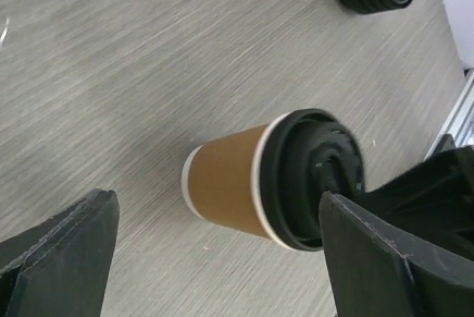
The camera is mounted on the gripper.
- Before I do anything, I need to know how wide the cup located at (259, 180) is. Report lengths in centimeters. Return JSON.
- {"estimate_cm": 8.0}
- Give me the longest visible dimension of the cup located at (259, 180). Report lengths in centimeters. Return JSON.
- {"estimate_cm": 11.4}
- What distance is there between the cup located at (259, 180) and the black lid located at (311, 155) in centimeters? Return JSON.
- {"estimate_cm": 3.3}
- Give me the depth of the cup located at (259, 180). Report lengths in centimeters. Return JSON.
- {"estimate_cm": 24.9}
